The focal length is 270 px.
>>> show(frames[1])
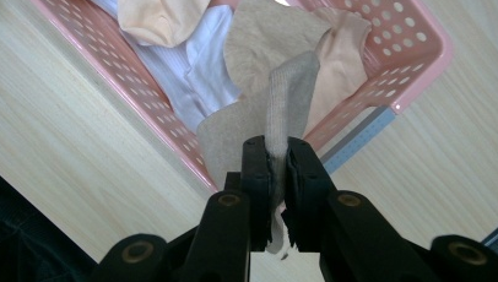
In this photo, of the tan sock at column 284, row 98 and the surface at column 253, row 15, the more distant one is the surface at column 253, row 15.
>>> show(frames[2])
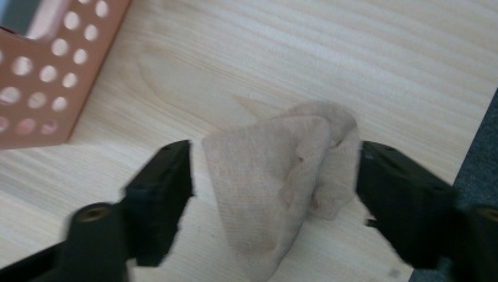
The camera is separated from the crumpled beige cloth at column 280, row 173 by 16.8 centimetres.
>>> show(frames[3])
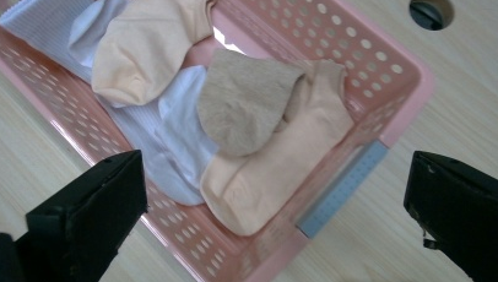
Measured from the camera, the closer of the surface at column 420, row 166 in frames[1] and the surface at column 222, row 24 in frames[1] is the surface at column 222, row 24 in frames[1].
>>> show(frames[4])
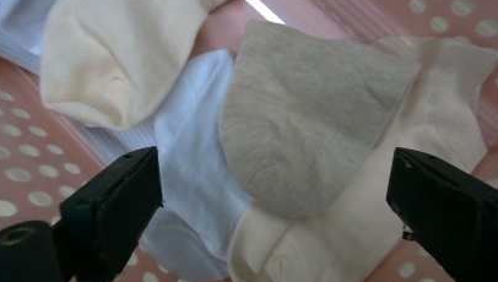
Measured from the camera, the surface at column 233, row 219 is 15.0 centimetres away.
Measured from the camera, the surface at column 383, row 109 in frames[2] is 16.4 centimetres away.
